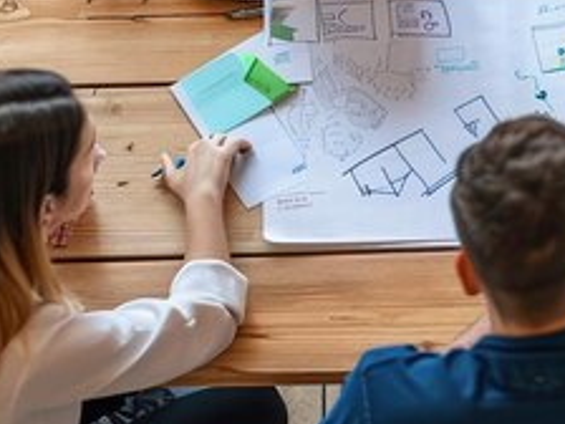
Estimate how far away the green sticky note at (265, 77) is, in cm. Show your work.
Endpoints: (241, 57), (289, 96)
Actual size ≈ 8.1 cm
Apparent size = √((289 - 241)² + (96 - 57)²) = 62 px
Focal length ≈ 1620 px
Depth = focal length × actual size / apparent size = 1620 × 8.1 / 62 = 211.6 cm
